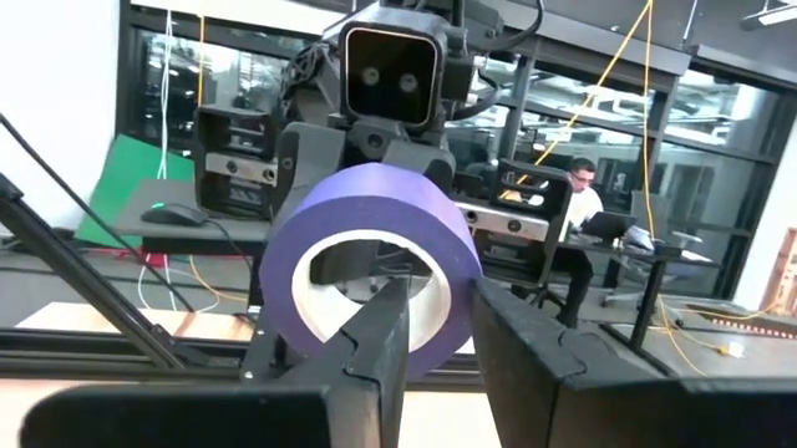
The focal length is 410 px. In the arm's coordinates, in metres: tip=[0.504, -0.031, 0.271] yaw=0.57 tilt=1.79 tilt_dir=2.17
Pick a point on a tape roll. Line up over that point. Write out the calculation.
Tape roll: at (377, 203)
Spot straight below the gripper: (444, 293)
Gap right in the picture ≈ -0.020 m
Gap up in the picture ≈ -0.010 m, ignoring height (the point only appears above the landing spot because of the viewpoint)
Picture right, in the arm's axes = (cos(yaw), sin(yaw)) = (cos(0.57), sin(0.57)) = (0.842, 0.540)
Picture up, in the arm's axes = (-sin(yaw), cos(yaw)) = (-0.540, 0.842)
Move = gap right × picture right + gap up × picture up = -0.020 × (0.842, 0.540) + (-0.010) × (-0.540, 0.842) = (-0.011, -0.019) m
Target = tip + move = (0.504, -0.031) + (-0.011, -0.019) = (0.493, -0.050) m
Distance to move = √((-0.011)² + (-0.019)²) = 0.022 m
Lined up before the move (within 0.02 m)? 0.022 ≥ 0.02, so no
